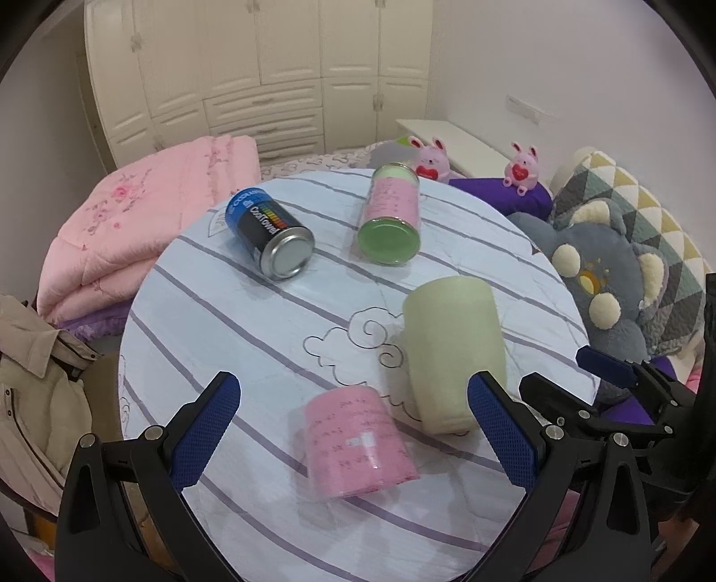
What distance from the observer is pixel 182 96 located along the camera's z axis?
118.5 cm

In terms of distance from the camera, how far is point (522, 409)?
0.245ft

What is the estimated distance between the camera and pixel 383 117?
1.724 meters

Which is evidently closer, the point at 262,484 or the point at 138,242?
the point at 262,484

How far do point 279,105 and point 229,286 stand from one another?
1767 mm

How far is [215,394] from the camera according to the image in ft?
0.290

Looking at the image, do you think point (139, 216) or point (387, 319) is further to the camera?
point (139, 216)

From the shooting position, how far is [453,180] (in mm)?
719

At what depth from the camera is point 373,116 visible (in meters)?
1.708

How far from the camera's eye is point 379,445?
13.7 cm

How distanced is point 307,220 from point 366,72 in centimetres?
178.5

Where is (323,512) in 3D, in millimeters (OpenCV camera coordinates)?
(-20, 154, 150)

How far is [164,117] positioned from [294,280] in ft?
6.290

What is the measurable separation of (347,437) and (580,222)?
0.852 metres

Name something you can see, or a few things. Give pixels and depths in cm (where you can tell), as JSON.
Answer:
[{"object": "green lid", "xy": [389, 241], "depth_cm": 27.9}, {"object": "pink-labelled clear jar", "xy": [358, 443]}, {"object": "cup", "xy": [452, 349], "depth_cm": 17.0}]

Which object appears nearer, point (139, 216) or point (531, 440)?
point (531, 440)

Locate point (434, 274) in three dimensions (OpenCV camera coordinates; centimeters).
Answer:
(9.2, -2.3, 29.6)

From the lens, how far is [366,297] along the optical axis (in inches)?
10.92
